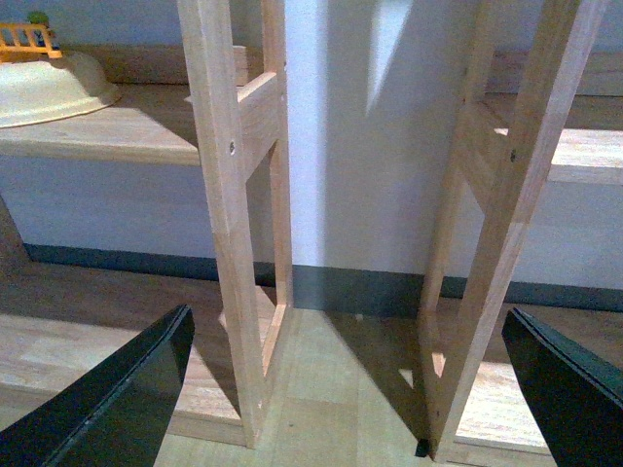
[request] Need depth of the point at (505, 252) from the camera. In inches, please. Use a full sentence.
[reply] Along the camera's viewing axis, the point at (505, 252) is 14.4 inches out.
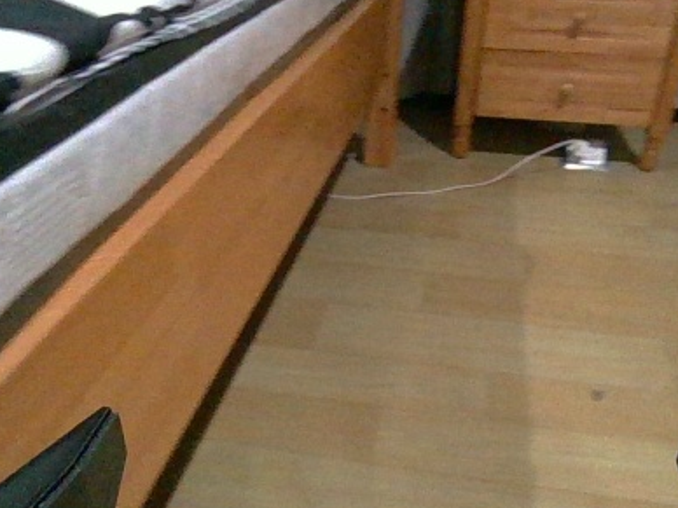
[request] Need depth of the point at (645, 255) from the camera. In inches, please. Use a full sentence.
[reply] Along the camera's viewing axis, the point at (645, 255) is 46.9 inches out.
